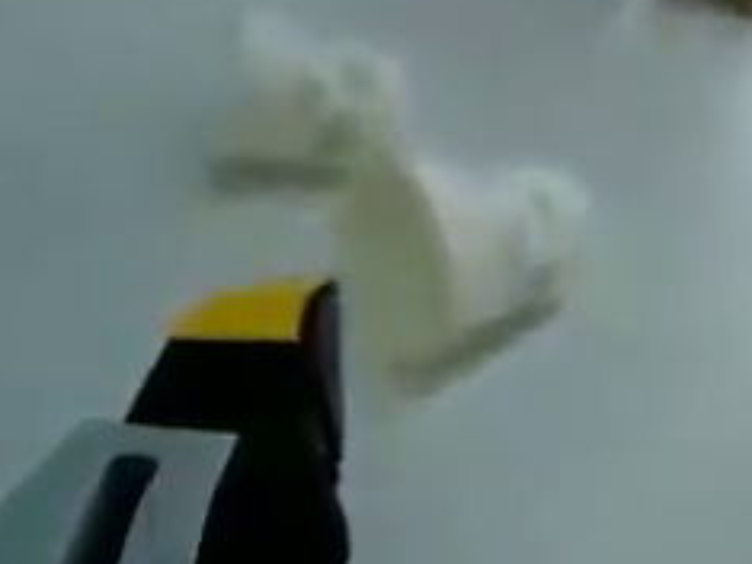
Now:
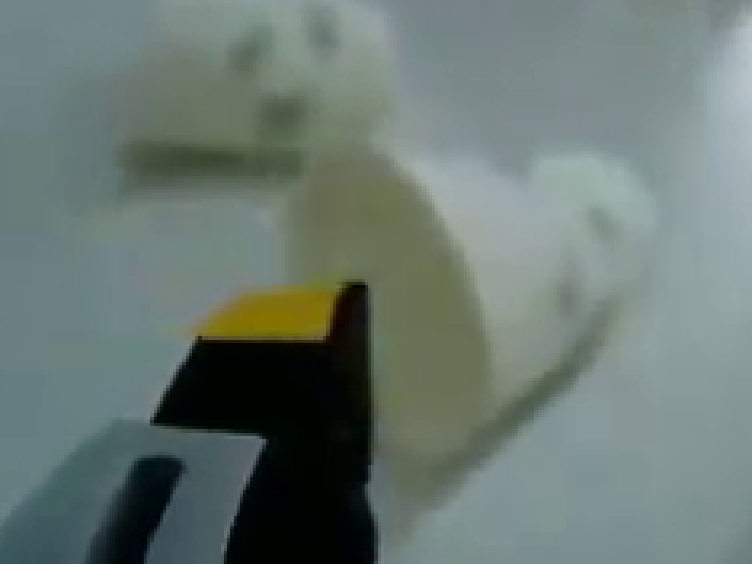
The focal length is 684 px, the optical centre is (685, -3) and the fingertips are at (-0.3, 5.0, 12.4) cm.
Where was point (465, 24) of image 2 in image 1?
[484, 70]
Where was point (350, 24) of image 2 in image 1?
[383, 74]
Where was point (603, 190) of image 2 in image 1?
[561, 196]
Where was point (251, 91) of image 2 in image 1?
[308, 124]
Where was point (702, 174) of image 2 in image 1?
[715, 201]
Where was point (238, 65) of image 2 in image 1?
[300, 106]
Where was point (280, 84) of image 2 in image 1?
[329, 118]
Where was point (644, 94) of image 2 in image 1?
[658, 130]
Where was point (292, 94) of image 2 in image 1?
[339, 125]
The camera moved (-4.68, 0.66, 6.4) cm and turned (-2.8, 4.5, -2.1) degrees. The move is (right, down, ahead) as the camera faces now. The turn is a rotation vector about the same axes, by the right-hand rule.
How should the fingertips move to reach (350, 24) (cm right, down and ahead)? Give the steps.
In image 1: (383, 74)
Lens distortion: too large to triangulate
Depth ≈ 19.1 cm
Right of the camera ≈ -10.2 cm
Down from the camera ≈ 0.8 cm
From the fingertips = (right, down, depth) - fingertips = (-10.2, 0.8, 19.1) - (-0.3, 5.0, 12.4) = (-9.9, -4.2, 6.7) cm
Between the fingers? no
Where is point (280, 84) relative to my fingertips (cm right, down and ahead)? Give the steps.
In image 1: (329, 118)
Lens distortion: too large to triangulate
Depth ≈ 16.9 cm
Right of the camera ≈ -11.6 cm
Down from the camera ≈ 2.5 cm
From the fingertips = (right, down, depth) - fingertips = (-11.6, 2.5, 16.9) - (-0.3, 5.0, 12.4) = (-11.3, -2.5, 4.5) cm
Between the fingers? no
